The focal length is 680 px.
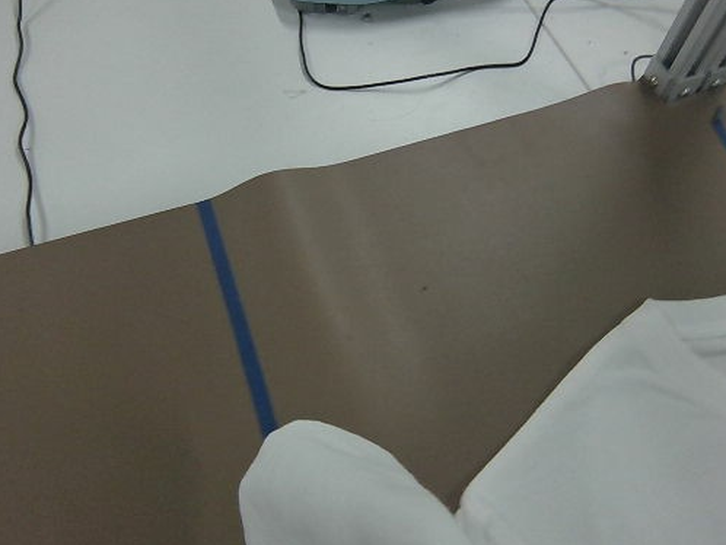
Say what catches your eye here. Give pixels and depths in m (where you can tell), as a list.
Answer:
- cuff [346, 510]
- aluminium post [719, 0]: 0.452 m

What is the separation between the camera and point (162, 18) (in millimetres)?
709

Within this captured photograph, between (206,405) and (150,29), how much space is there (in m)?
0.460

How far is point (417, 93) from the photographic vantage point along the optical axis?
26.63 inches

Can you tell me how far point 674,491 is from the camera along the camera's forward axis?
38.8 centimetres

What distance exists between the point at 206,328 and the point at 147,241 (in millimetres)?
77

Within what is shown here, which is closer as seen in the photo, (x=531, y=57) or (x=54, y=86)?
(x=54, y=86)

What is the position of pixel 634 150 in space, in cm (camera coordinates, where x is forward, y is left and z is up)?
(51.3, -21.0, 9.4)

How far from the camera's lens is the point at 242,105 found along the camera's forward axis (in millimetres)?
657

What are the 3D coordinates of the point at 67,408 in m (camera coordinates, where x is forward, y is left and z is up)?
(0.399, 0.169, -0.078)

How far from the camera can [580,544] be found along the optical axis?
37.1 centimetres

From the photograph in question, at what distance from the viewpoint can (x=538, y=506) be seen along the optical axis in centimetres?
38.0

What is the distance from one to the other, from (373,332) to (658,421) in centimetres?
18.2

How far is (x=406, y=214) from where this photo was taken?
1.559ft

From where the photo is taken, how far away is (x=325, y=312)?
435 mm

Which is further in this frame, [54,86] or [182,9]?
[182,9]

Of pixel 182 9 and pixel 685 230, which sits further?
pixel 182 9

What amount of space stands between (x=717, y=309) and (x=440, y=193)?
20.4 centimetres
